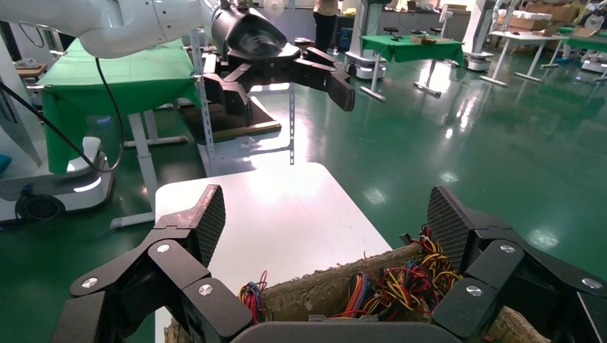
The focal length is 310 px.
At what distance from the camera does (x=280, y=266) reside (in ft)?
2.425

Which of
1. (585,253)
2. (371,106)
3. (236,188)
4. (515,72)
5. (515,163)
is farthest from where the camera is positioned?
(515,72)

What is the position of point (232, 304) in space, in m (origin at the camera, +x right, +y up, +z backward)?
(-0.018, -0.031, -0.076)

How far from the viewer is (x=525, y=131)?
107.45 inches

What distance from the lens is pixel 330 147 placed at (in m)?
2.543

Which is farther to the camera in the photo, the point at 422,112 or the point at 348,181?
the point at 422,112

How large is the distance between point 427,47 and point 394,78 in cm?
84.4

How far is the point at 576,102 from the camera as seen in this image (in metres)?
3.273

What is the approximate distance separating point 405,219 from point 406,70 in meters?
3.248

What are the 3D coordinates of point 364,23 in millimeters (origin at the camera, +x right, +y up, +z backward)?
(787, 2012, -4135)

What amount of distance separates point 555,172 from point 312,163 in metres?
2.065

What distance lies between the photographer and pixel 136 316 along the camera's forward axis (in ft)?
0.308

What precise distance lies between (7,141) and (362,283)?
6.225 feet

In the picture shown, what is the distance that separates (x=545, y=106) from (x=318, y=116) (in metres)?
2.359

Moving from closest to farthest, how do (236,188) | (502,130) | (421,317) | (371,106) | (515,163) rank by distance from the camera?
(421,317) < (236,188) < (515,163) < (502,130) < (371,106)

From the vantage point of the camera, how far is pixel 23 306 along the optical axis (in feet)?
4.520

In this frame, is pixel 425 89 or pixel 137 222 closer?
pixel 137 222

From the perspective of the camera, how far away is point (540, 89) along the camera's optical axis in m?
3.653

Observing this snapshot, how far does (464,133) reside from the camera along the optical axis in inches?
107.61

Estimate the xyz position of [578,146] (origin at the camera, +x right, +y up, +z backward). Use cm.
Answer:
(221.3, 23.3, -250.4)

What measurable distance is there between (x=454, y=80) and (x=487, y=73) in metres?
0.744

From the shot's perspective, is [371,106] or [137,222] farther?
[371,106]

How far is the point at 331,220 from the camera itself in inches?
34.32
